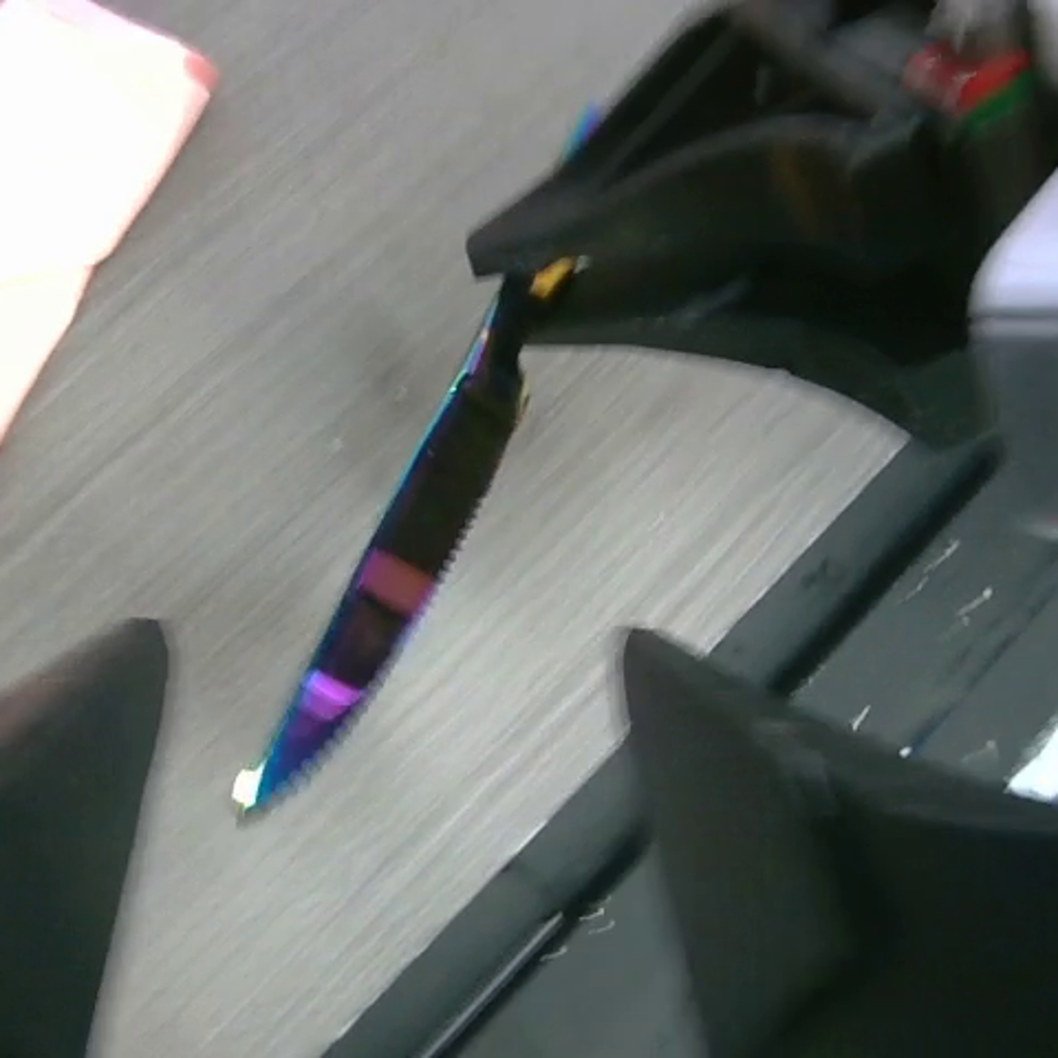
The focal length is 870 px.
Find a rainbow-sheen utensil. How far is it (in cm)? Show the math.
Pixel: (408, 552)
Endpoints: (379, 522), (451, 560)
Span in the image = √((451 - 379)² + (560 - 522)²) = 81 px
True span ≈ 1.8 cm
Depth = focal length × true span / span in the image = 870 × 1.8 / 81 = 19.3 cm
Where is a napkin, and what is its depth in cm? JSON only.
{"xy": [67, 109], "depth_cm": 31.6}
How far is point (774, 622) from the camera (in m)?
0.390
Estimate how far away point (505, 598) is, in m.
0.362
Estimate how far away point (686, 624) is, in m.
0.377
